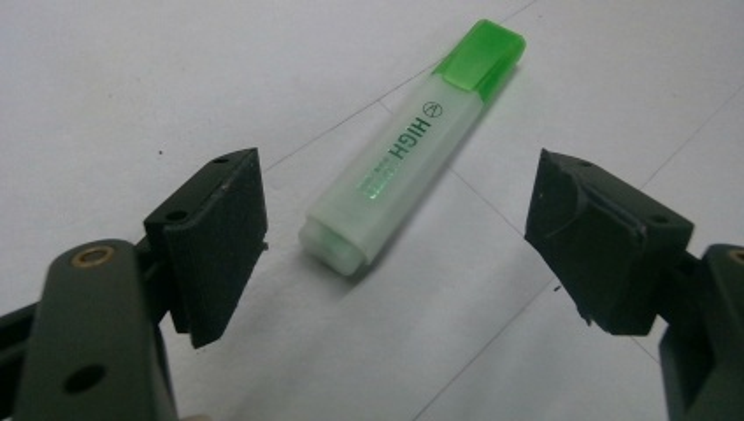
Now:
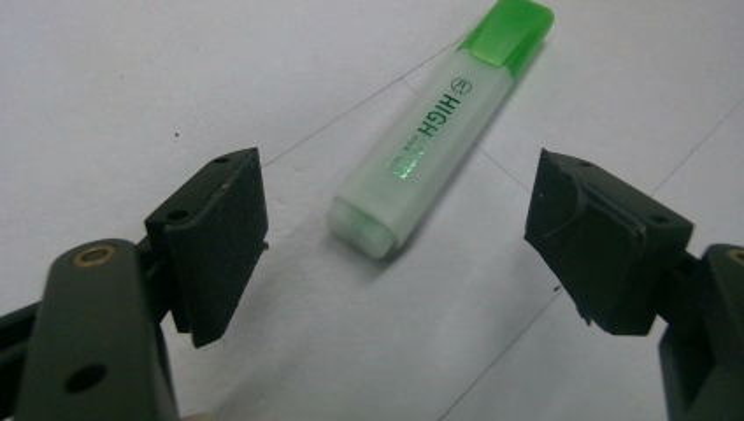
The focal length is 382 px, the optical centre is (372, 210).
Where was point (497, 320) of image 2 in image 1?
[461, 335]
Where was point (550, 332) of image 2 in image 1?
[511, 348]
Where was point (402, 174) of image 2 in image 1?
[372, 195]
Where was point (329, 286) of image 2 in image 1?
[301, 301]
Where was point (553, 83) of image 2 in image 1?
[524, 106]
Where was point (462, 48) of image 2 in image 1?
[435, 72]
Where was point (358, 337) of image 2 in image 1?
[327, 351]
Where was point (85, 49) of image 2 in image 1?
[75, 68]
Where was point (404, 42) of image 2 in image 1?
[383, 65]
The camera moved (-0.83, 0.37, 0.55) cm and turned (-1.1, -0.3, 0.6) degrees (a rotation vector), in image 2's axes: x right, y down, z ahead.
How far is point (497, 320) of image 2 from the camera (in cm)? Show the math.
In image 1: (461, 335)
Lens distortion: small
Corrected for the turn = (461, 335) rotated by (1.1, 0.3, -0.6) degrees = (464, 326)
Parallax in x = 464 - 497 = -33 px
Pixels from centre = 464 - 372 = 92 px
Depth = (focal length * move right - pixels from centre * move ahead) / parallax = (382 * (-0.83) - 92 * 0.55) / (-33) = (-317.06 - 50.6) / (-33) = -367.66 / (-33) = 11.1 cm
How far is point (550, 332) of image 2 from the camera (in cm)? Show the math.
In image 1: (511, 348)
Lens distortion: small
Corrected for the turn = (511, 348) rotated by (1.1, 0.3, -0.6) degrees = (514, 339)
Parallax in x = 514 - 550 = -36 px
Pixels from centre = 514 - 372 = 142 px
Depth = (focal length * move right - pixels from centre * move ahead) / parallax = (382 * (-0.83) - 142 * 0.55) / (-36) = (-317.06 - 78.1) / (-36) = -395.16 / (-36) = 11.0 cm
